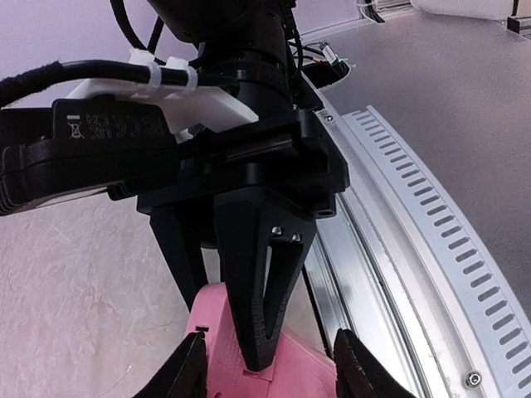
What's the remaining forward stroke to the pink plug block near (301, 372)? Looks like 13 millimeters.
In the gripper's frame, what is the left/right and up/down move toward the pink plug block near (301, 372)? It's 16 millimeters to the right and 44 millimeters down.
